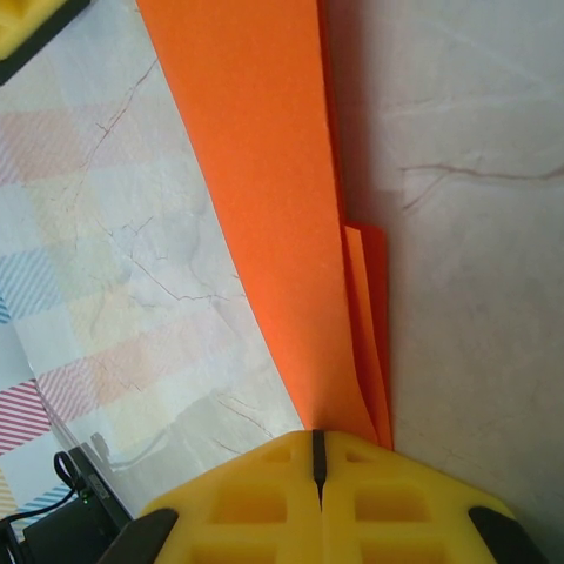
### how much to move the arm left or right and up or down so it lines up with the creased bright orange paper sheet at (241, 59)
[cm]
1.2 left, then 7.2 up

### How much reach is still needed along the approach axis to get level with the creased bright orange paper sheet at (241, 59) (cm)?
0.8

